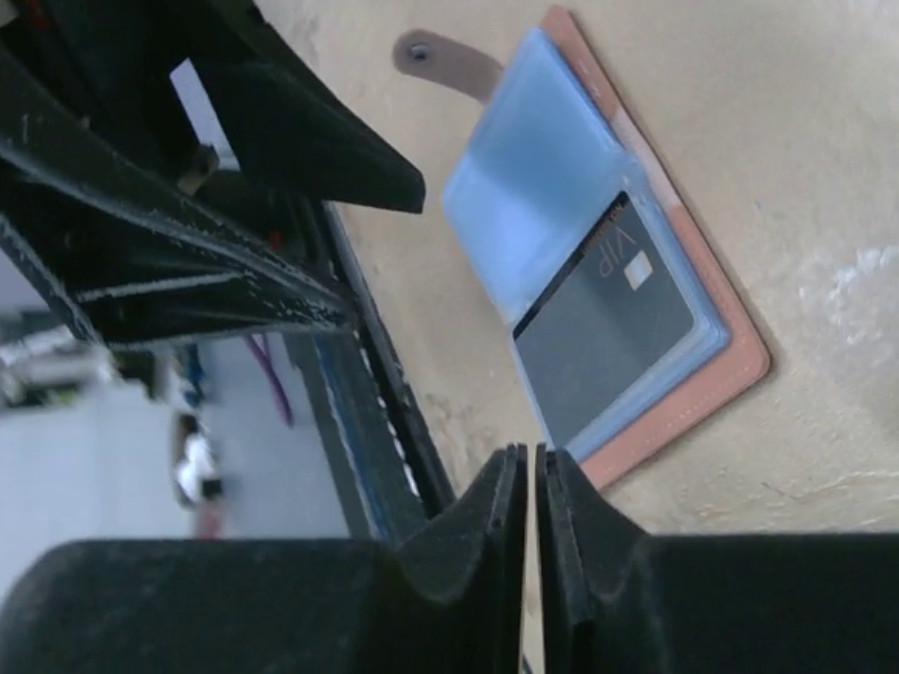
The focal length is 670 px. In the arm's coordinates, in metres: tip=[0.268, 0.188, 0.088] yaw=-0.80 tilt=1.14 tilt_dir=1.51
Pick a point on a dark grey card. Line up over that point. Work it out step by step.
Dark grey card: pixel (608, 318)
Going straight down, the gripper lands at: (758, 436)
Gap right in the image ≈ -0.050 m
Gap up in the image ≈ 0.035 m
Image right, in the arm's axes = (cos(yaw), sin(yaw)) = (cos(-0.80), sin(-0.80)) = (0.697, -0.717)
Image up, in the arm's axes = (-sin(yaw), cos(yaw)) = (0.717, 0.697)
Move = gap right × image right + gap up × image up = -0.050 × (0.697, -0.717) + 0.035 × (0.717, 0.697) = (-0.010, 0.060) m
Goal = tip + move = (0.268, 0.188) + (-0.010, 0.060) = (0.258, 0.248) m
Distance to move = √((-0.010)² + 0.060²) = 0.061 m
Lined up already (within 0.02 m)? 0.061 ≥ 0.02, so no
